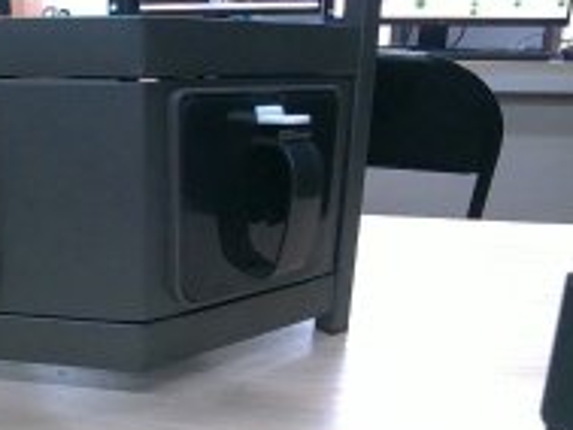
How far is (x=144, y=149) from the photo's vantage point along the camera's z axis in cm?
23.6

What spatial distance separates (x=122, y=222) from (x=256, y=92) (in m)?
0.076

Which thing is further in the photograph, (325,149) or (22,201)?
(325,149)

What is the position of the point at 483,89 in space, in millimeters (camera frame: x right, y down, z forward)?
(271, -177, 1012)

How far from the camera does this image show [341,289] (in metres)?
0.337

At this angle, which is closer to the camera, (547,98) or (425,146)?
(425,146)

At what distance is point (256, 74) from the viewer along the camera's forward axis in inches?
10.69

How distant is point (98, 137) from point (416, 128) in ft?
2.834

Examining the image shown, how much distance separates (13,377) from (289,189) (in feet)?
0.497

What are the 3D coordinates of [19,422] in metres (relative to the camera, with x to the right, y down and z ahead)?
(-0.104, 0.082, 0.241)

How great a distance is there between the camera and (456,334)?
1.195ft

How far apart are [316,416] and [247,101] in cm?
12.9

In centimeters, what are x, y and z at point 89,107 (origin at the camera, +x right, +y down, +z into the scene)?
(-7.2, -4.0, 23.5)

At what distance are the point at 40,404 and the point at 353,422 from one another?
0.417 ft

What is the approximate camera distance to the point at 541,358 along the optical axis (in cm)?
34.3

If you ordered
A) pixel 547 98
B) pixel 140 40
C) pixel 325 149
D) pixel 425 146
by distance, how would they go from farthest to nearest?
pixel 547 98 > pixel 425 146 > pixel 325 149 > pixel 140 40

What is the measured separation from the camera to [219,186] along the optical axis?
26.6cm

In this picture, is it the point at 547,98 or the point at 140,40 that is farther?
the point at 547,98

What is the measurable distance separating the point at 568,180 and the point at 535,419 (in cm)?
153.5

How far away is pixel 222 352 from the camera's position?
325 millimetres

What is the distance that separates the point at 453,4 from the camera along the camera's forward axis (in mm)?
1845

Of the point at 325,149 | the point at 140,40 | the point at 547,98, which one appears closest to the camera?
the point at 140,40

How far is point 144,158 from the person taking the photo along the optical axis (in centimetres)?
23.7
